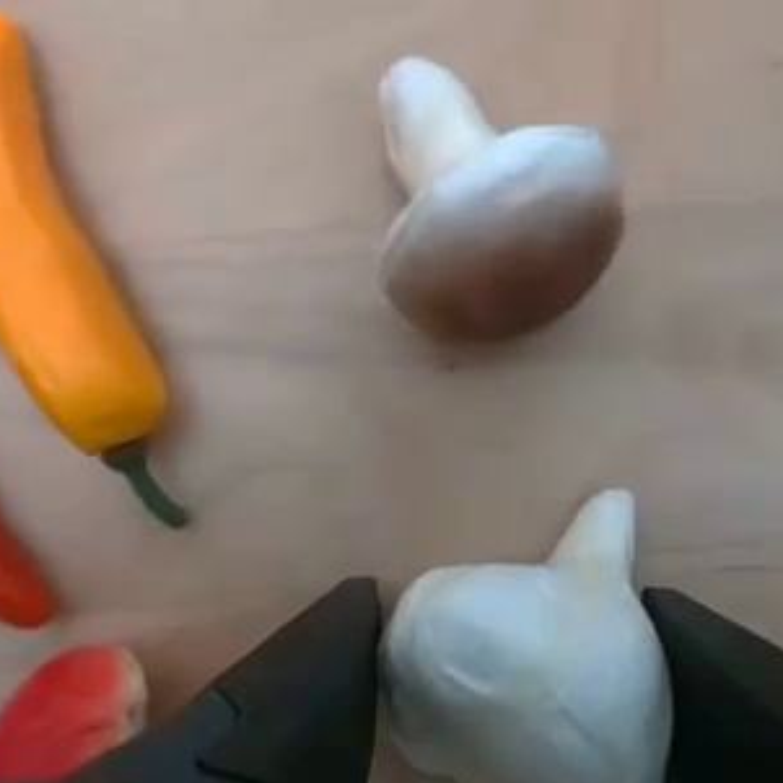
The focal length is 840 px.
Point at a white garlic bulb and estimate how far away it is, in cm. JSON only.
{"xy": [522, 652], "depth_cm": 8.9}
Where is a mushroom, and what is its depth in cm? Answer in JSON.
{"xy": [504, 234], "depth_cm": 8.4}
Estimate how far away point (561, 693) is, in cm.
8.8
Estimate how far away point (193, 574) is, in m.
0.109
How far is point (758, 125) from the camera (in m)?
0.108
